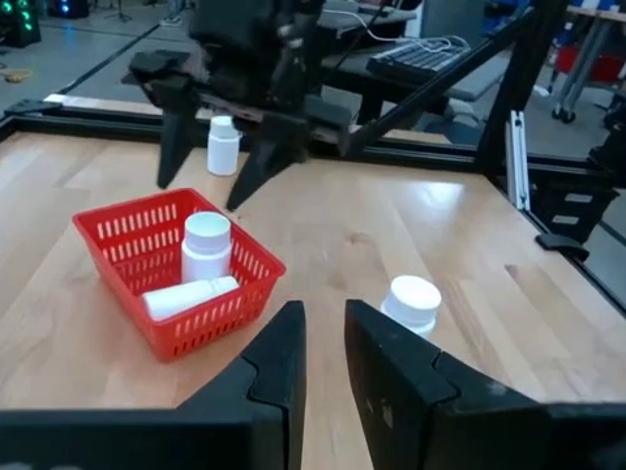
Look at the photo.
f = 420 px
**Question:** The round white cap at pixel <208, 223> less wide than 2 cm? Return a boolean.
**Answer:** False

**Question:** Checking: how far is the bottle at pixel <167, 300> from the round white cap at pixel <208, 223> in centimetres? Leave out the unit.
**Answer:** 7.2

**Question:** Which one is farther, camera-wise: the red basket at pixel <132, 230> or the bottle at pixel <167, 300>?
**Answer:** red basket

